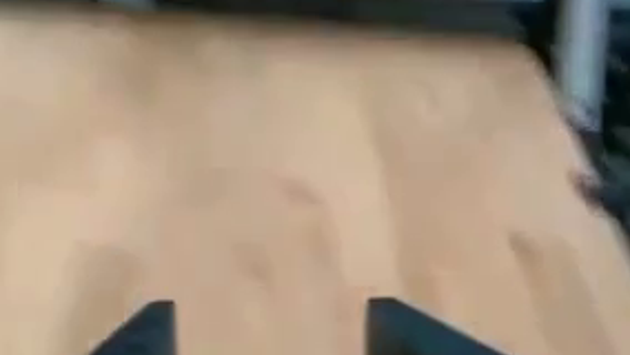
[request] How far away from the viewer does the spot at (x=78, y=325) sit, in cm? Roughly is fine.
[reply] 45 cm.
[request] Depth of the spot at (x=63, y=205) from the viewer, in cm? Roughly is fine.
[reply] 51 cm.
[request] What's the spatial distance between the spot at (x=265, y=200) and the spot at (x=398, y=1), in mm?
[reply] 298 mm.
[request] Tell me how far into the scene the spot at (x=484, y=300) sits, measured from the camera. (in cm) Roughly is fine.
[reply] 54 cm.
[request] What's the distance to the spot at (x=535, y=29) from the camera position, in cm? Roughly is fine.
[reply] 79 cm.
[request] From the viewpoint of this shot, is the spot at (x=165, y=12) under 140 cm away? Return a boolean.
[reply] True
